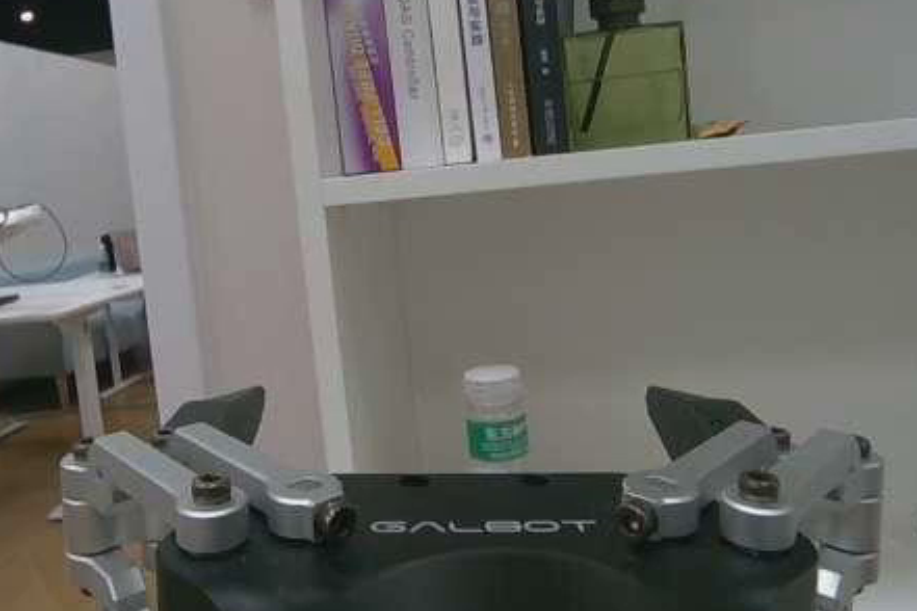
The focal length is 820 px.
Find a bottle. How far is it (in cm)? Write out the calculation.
Location: (498, 412)
Edges: (466, 420), (524, 417)
Size in the image = √((524 - 466)² + (420 - 417)²) = 58 px
Actual size ≈ 3.9 cm
Distance = focal length · actual size / size in the image = 820 · 3.9 / 58 = 55.1 cm
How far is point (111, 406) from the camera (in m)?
4.205
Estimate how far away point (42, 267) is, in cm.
466.9
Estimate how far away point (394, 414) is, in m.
0.679
